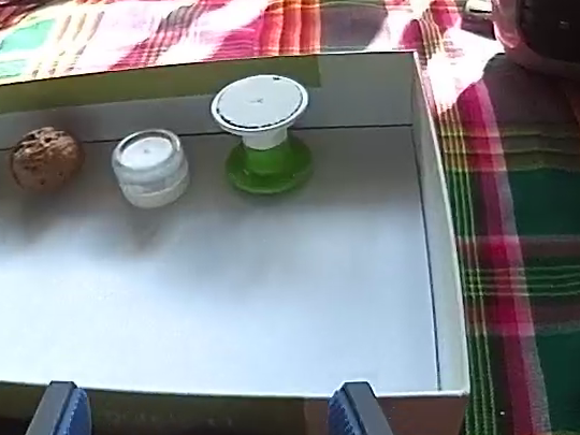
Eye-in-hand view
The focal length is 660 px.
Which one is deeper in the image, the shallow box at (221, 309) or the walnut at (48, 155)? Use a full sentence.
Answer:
Of the walnut at (48, 155) and the shallow box at (221, 309), the more distant from the viewpoint is the walnut.
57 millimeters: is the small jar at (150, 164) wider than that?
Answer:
No.
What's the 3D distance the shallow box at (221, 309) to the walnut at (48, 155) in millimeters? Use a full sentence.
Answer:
A straight line from the shallow box at (221, 309) to the walnut at (48, 155) would be 94 millimeters long.
